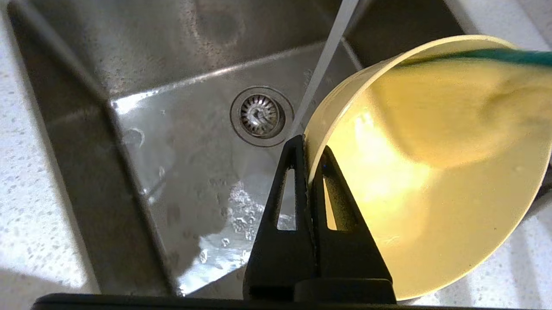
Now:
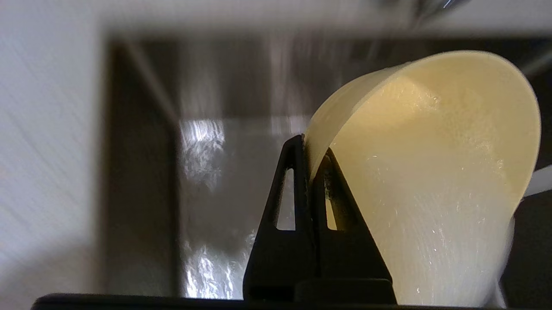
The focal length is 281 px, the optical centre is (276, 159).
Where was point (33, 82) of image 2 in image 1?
out of view
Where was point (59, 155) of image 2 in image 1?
out of view
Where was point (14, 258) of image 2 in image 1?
out of view
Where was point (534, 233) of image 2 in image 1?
hidden
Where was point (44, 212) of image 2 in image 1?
out of view
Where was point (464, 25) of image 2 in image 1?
out of view
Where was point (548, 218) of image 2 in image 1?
hidden
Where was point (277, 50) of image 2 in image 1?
out of view
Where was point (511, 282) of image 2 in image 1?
hidden
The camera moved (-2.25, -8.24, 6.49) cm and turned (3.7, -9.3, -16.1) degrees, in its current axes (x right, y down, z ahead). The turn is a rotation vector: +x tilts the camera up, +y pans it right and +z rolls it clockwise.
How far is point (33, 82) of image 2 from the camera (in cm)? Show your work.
Same point in image 1: out of view, so can't triangulate
Estimated depth ≈ 22.0 cm
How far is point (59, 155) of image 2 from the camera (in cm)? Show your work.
Same point in image 1: out of view, so can't triangulate
Estimated depth ≈ 20.6 cm
